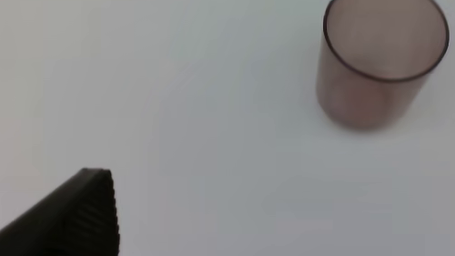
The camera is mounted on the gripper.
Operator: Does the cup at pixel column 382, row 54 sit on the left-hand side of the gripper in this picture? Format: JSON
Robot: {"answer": false}
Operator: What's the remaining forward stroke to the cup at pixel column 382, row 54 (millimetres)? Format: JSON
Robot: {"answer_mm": 236}
